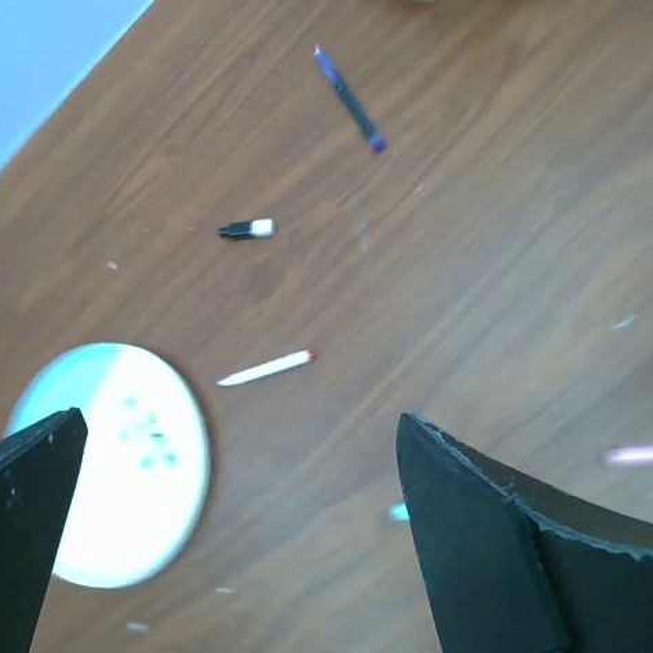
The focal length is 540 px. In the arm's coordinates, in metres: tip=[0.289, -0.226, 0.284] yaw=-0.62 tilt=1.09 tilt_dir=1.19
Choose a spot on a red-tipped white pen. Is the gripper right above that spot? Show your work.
Red-tipped white pen: at (303, 357)
Spot straight below the gripper: (406, 434)
Error right in the image ~ -0.075 m
Error up in the image ~ 0.060 m
Image right, in the arm's axes = (cos(yaw), sin(yaw)) = (cos(-0.62), sin(-0.62)) = (0.814, -0.581)
Image up, in the arm's axes = (-sin(yaw), cos(yaw)) = (0.581, 0.814)
Move = error right * image right + error up * image up = -0.075 * (0.814, -0.581) + 0.060 * (0.581, 0.814) = (-0.026, 0.092) m
Target = tip + move = (0.289, -0.226) + (-0.026, 0.092) = (0.263, -0.134) m
Distance to move = sqrt((-0.026)**2 + 0.092**2) = 0.096 m
Lined up (within 0.02 m)? 0.096 >= 0.02, so no
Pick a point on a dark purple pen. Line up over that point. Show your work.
Dark purple pen: at (334, 76)
Spot straight below the gripper: (406, 434)
Error right in the image ~ -0.044 m
Error up in the image ~ 0.304 m
Image right, in the arm's axes = (cos(yaw), sin(yaw)) = (cos(-0.62), sin(-0.62)) = (0.814, -0.581)
Image up, in the arm's axes = (-sin(yaw), cos(yaw)) = (0.581, 0.814)
Move = error right * image right + error up * image up = -0.044 * (0.814, -0.581) + 0.304 * (0.581, 0.814) = (0.141, 0.273) m
Target = tip + move = (0.289, -0.226) + (0.141, 0.273) = (0.430, 0.047) m
Distance to move = sqrt(0.141**2 + 0.273**2) = 0.307 m
Lined up before the move (within 0.02 m)? 0.307 >= 0.02, so no
